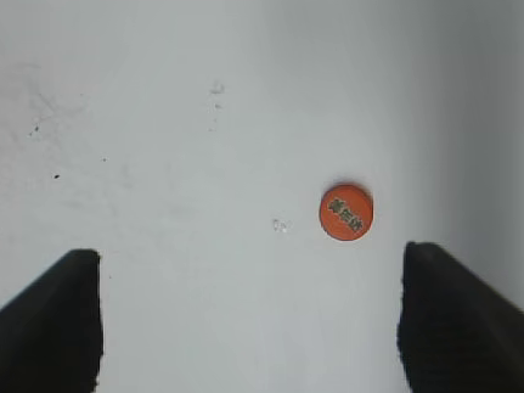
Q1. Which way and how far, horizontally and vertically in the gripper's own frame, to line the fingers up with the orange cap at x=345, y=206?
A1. right: 5.4 centimetres and down: 7.9 centimetres

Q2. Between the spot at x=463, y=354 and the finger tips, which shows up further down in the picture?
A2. the spot at x=463, y=354

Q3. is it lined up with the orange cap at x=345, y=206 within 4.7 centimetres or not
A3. nope

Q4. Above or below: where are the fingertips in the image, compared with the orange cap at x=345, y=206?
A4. below

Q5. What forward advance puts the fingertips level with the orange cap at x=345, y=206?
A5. 18.4 centimetres

